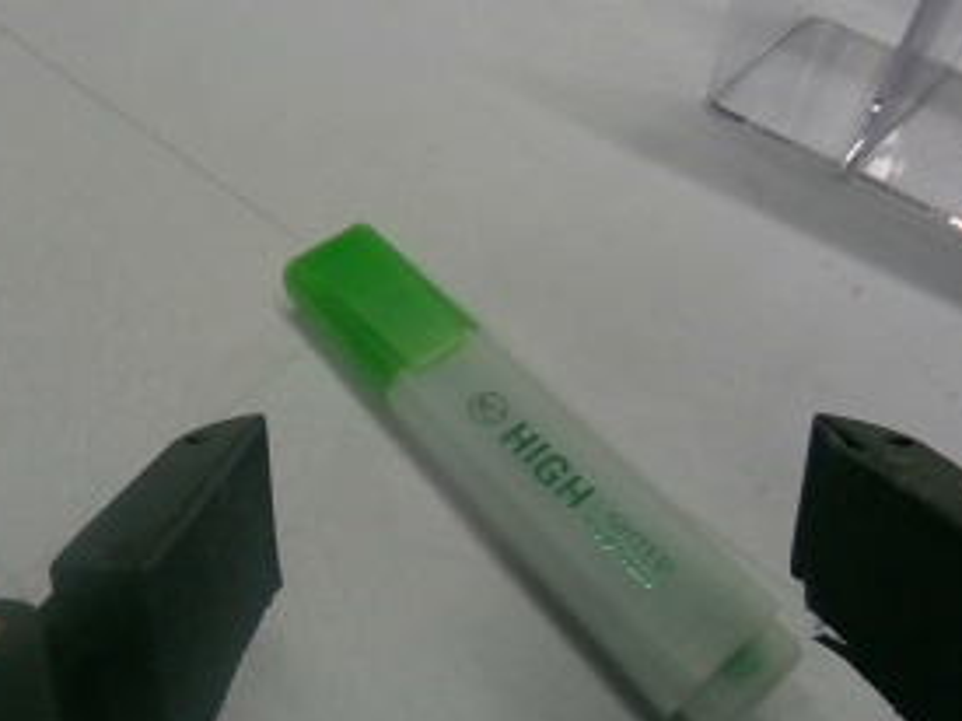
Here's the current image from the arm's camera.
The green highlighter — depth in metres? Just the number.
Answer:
0.13
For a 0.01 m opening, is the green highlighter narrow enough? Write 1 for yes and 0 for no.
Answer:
0
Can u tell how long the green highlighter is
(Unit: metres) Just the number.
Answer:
0.12
